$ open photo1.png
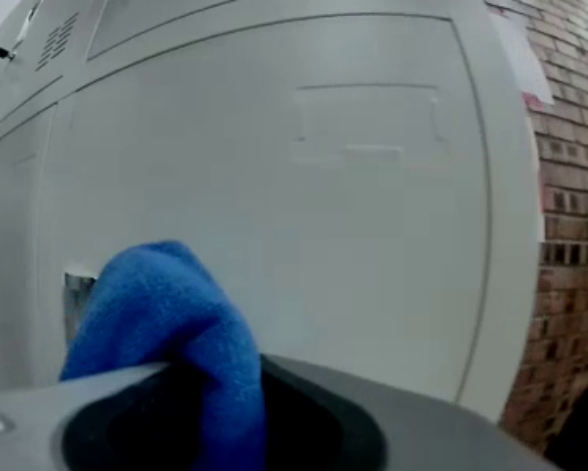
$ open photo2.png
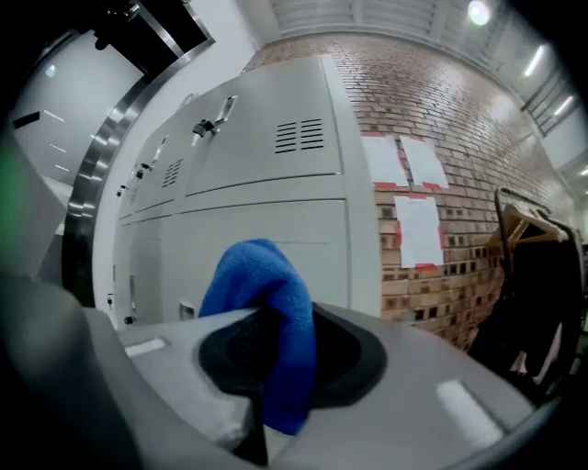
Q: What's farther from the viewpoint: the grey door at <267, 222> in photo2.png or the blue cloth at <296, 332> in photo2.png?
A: grey door
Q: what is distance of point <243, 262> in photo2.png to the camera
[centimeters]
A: 9.2
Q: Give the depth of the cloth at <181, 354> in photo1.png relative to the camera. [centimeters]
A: 7.5
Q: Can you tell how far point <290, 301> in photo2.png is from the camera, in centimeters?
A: 8.2
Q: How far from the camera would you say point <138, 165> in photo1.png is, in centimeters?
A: 11.5
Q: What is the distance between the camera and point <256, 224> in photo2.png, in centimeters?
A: 15.9
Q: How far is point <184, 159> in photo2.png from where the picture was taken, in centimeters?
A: 23.0
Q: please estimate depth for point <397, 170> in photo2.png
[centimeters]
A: 52.3
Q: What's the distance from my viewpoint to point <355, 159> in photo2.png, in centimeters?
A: 14.4
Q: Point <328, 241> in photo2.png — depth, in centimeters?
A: 13.7
